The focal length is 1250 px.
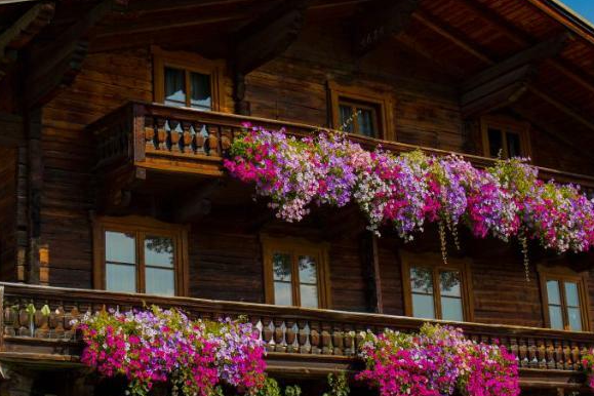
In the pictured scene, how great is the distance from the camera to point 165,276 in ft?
65.4

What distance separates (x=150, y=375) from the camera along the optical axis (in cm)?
1686

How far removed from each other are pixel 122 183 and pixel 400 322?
497cm

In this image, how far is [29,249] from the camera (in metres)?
18.4

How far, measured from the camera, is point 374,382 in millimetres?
19169

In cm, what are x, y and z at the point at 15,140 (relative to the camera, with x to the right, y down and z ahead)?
(-425, -88, 1880)

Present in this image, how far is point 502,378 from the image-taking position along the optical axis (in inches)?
804

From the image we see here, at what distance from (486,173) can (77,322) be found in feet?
27.5

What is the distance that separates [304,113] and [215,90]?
194cm

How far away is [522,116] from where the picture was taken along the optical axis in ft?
86.5

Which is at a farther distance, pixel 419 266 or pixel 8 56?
pixel 419 266

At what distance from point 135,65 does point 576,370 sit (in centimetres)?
931

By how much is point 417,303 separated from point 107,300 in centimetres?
768

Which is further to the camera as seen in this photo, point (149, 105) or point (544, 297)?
point (544, 297)

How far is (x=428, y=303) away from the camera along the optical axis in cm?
2330

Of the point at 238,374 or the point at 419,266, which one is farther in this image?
the point at 419,266

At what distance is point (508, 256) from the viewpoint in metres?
24.6

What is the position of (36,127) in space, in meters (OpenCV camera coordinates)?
(-3.97, -1.07, 18.96)

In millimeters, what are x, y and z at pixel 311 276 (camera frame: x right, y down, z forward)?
(245, 1356, 21738)

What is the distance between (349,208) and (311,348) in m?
2.77

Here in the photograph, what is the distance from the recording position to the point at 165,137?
18663 mm
